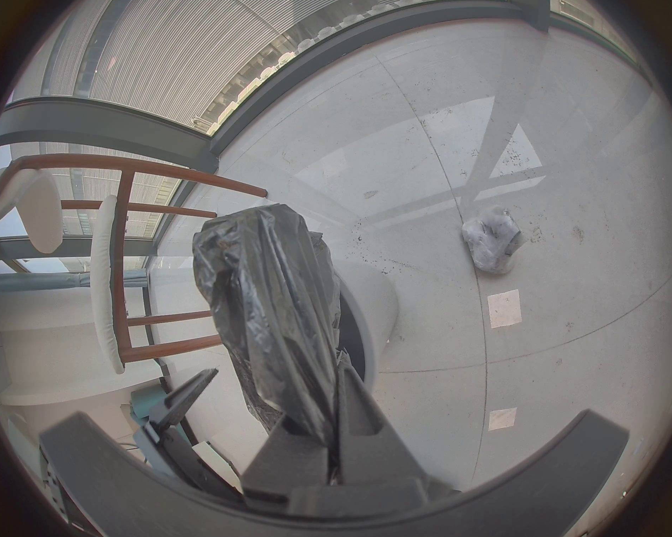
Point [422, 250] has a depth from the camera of 33.8 centimetres.
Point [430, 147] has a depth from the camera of 31.6 centimetres.
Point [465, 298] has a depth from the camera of 29.9 centimetres.
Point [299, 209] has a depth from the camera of 48.2 centimetres.
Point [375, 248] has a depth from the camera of 38.2 centimetres.
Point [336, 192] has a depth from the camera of 42.5 centimetres.
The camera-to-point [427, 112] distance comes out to 31.0 centimetres.
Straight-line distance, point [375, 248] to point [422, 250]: 9.5 centimetres.
